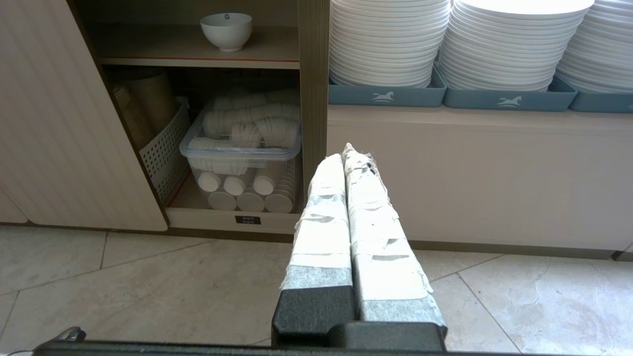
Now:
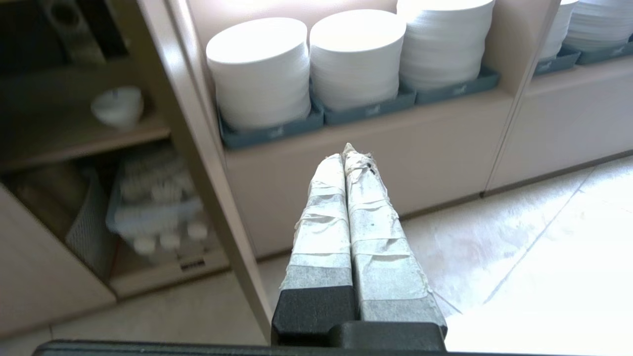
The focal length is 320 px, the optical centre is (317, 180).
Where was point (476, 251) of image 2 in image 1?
[594, 324]
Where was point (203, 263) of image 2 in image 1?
[258, 221]
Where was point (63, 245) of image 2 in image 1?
[137, 158]
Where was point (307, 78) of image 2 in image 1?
[440, 40]
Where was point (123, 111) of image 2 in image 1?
[229, 33]
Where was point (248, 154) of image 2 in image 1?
[344, 111]
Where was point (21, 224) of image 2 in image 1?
[104, 118]
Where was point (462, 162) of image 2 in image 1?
[607, 203]
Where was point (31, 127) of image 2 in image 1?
[144, 36]
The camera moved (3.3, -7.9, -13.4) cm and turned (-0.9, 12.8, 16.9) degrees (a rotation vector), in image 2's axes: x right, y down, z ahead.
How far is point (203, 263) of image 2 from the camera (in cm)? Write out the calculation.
Same point in image 1: (258, 221)
Lens distortion: small
Without the rotation = (258, 221) rotated by (0.9, -12.8, -16.9) degrees = (196, 246)
Disparity in y = 246 - 263 = -17 px
Pixels from centre = 246 - 180 = 66 px
Depth = (focal length · move down - pixels from centre · move ahead) / disparity = (320 · (-7.9) - 66 · (-13.4)) / (-17) = (-2528 - (-884.4)) / (-17) = -1643.6 / (-17) = 96.7 cm
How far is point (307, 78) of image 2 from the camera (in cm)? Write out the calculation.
Same point in image 1: (440, 40)
Lens distortion: small
Without the rotation = (440, 40) rotated by (0.9, -12.8, -16.9) degrees = (321, 22)
Disparity in y = 22 - 78 = -56 px
Pixels from centre = 22 - 180 = -158 px
Depth = (focal length · move down - pixels from centre · move ahead) / disparity = (320 · (-7.9) - (-158) · (-13.4)) / (-56) = (-2528 - 2117.2) / (-56) = -4645.2 / (-56) = 83.0 cm
